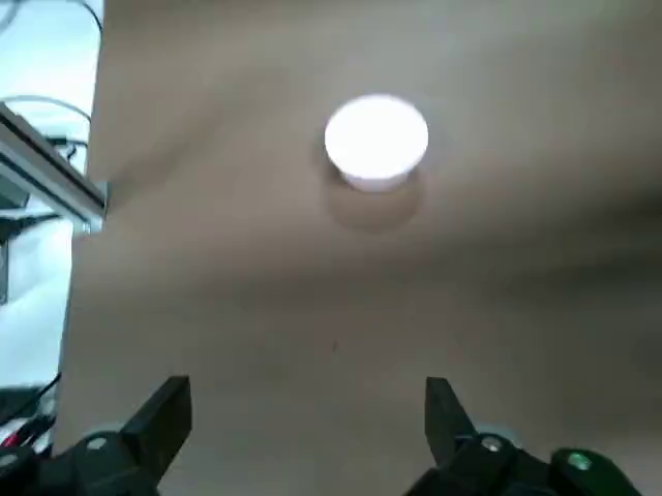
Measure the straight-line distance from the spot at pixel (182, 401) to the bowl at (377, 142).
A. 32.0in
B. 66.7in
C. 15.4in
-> C. 15.4in
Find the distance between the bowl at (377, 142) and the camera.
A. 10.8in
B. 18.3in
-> B. 18.3in
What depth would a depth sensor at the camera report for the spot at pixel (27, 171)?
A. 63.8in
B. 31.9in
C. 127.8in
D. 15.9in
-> D. 15.9in
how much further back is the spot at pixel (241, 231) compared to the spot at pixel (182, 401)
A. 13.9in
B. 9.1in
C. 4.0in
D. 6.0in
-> A. 13.9in
